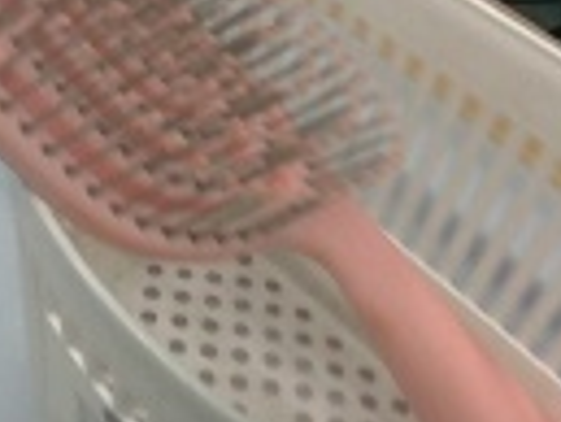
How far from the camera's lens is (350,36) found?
0.230m

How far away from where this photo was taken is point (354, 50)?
23.2 cm

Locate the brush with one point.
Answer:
(110, 6)

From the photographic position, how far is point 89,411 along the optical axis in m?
0.167

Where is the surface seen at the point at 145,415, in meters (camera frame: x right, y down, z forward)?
(-0.022, 0.032, 0.148)

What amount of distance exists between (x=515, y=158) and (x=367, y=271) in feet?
0.167

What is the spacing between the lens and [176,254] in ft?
0.515

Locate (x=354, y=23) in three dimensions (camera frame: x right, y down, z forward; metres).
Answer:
(0.016, -0.044, 0.228)

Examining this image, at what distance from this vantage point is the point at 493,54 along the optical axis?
8.23 inches

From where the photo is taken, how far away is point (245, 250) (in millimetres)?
164

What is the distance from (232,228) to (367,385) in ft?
0.344

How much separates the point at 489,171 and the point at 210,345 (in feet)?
0.275

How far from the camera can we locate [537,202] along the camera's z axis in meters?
0.218

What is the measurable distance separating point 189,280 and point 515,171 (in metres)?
0.093

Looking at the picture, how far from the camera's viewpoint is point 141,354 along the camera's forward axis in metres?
0.135
